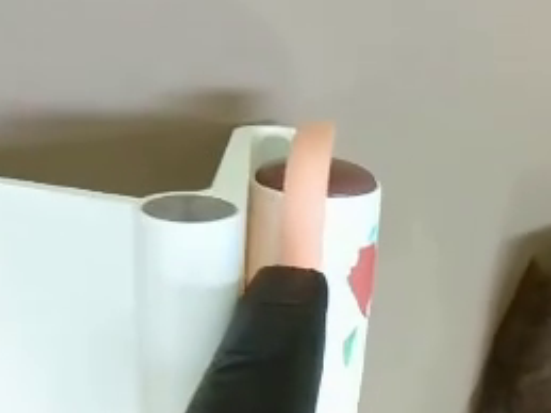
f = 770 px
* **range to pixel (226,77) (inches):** 10.6
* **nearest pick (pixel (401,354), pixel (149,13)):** pixel (149,13)
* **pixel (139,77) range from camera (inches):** 9.8
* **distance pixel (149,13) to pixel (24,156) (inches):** 2.4
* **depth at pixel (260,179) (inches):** 9.3
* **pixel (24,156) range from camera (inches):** 9.3
